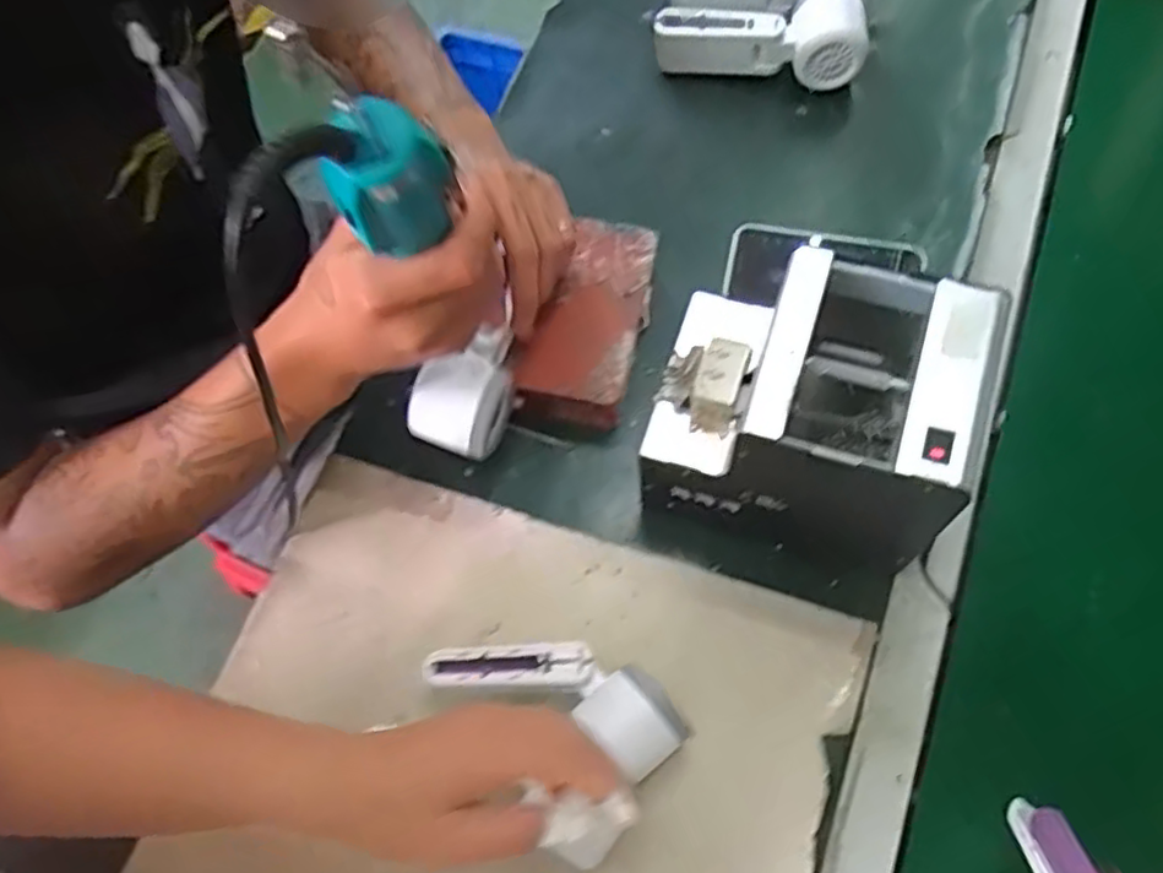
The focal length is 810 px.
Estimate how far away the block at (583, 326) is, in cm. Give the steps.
Endpoints: (614, 224), (553, 426)
True span: about 15.2 cm
Span in the image = sqrt((614 - 553)^2 + (426 - 224)^2) = 211 px
Depth = focal length * true span / span in the image = 810 * 15.2 / 211 = 58.4 cm
